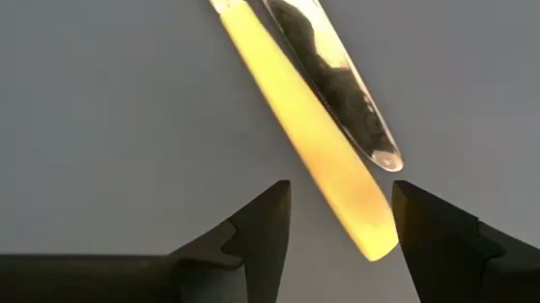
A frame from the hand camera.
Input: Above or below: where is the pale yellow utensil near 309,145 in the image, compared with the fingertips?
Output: Above
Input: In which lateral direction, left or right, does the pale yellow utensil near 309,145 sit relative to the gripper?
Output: left
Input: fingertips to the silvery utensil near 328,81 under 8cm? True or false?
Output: True
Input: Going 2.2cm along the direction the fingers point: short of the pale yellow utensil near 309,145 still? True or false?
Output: False
